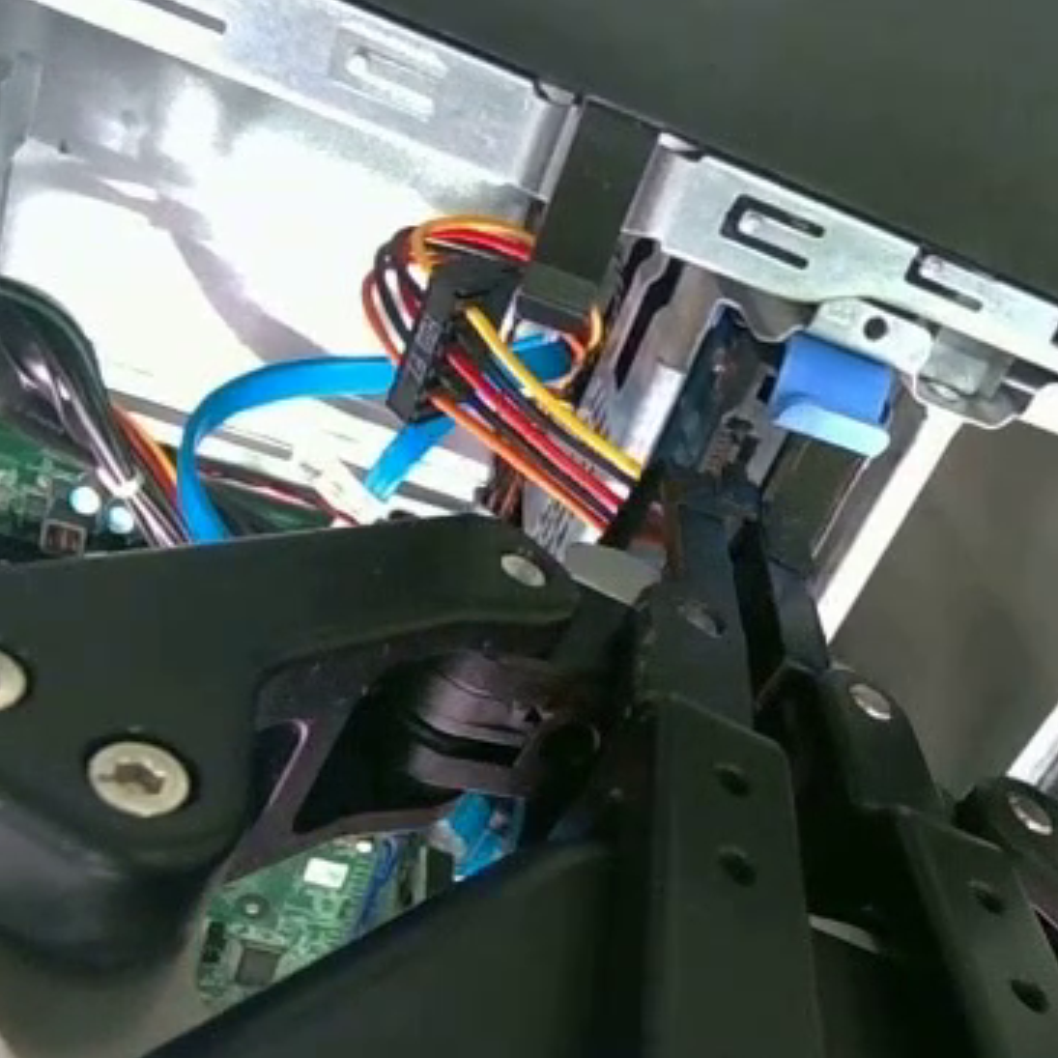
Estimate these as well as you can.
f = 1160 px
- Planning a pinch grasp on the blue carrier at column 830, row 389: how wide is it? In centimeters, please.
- 1.6 cm
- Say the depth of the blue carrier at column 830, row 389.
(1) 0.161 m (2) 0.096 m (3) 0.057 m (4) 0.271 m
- 1
